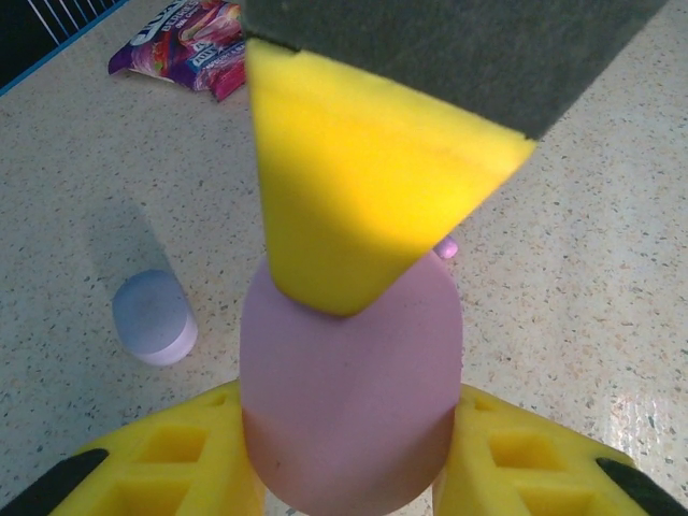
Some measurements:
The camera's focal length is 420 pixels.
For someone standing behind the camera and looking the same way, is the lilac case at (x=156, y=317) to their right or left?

left

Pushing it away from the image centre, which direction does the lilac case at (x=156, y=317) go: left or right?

left

